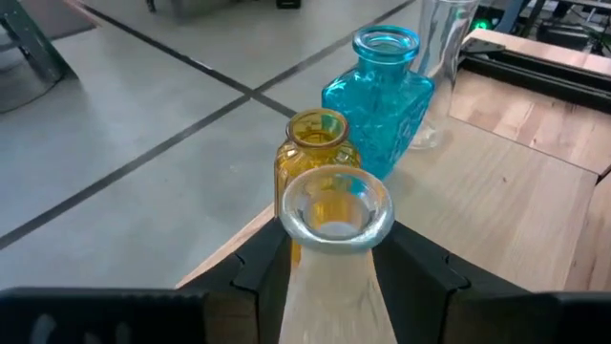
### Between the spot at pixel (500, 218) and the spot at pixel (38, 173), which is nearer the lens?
the spot at pixel (500, 218)

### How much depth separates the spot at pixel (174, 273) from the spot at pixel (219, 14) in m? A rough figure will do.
1.8 m

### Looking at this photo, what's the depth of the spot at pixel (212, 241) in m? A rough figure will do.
1.3 m

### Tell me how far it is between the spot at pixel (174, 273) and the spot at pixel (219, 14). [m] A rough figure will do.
2.7 m

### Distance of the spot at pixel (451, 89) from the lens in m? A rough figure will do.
0.3 m

